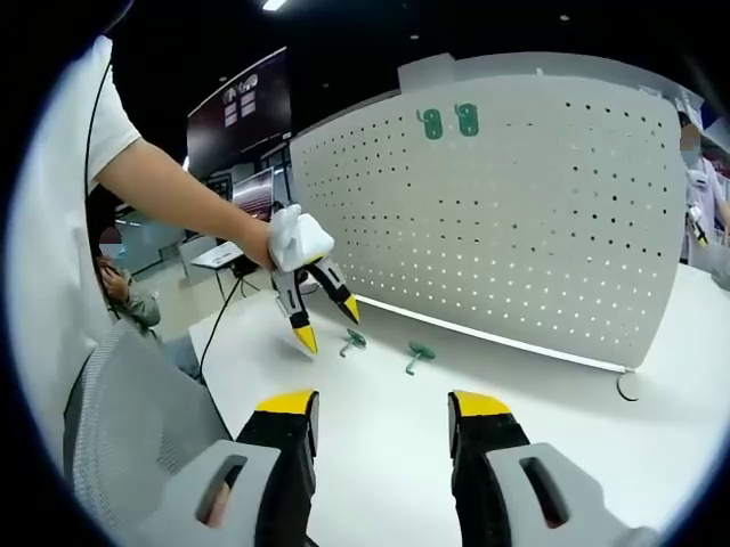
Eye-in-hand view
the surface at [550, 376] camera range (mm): 245
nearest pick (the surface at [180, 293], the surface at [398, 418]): surface at [398, 418]
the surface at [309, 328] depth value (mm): 331
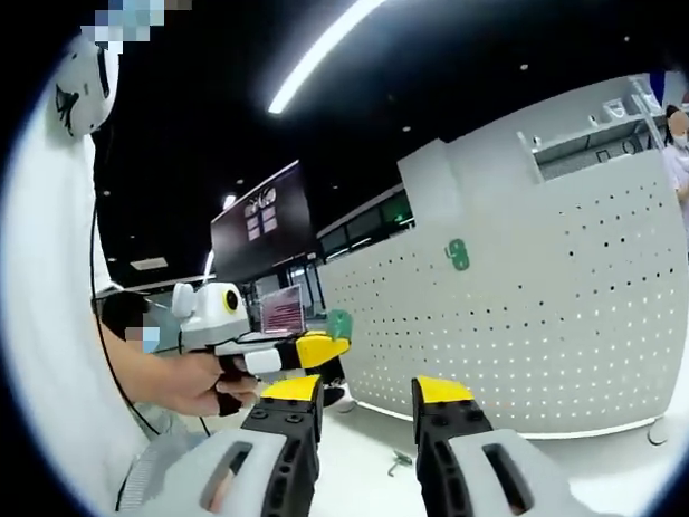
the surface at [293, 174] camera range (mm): 776
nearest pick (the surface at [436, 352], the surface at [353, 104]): surface at [436, 352]
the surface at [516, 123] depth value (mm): 1899
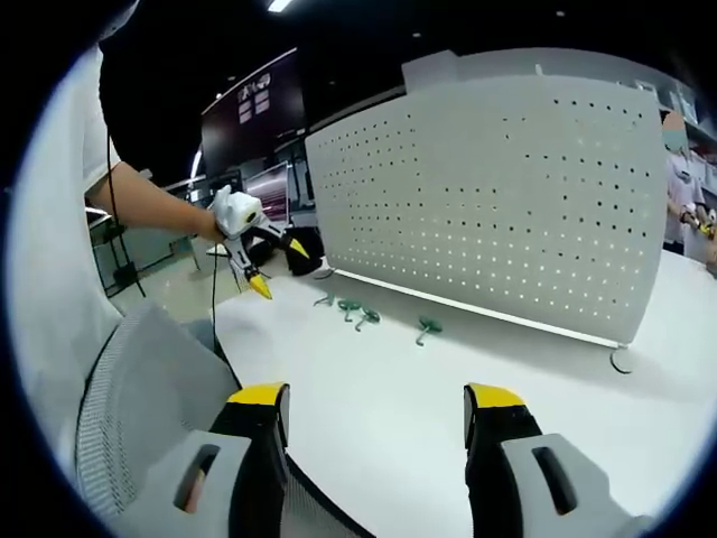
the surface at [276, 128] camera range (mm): 630
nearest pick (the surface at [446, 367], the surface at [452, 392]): surface at [452, 392]
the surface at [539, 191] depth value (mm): 238
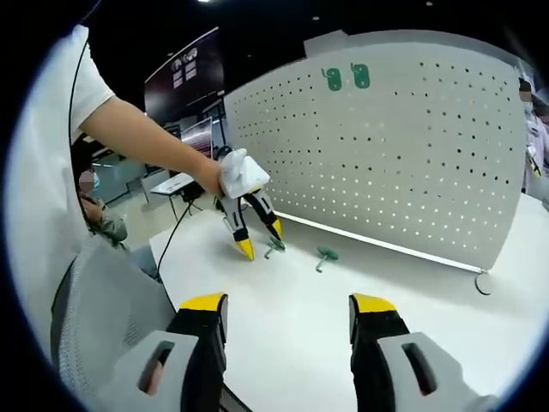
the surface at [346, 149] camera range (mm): 300
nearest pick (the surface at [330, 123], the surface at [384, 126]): surface at [384, 126]
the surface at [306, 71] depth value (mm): 270
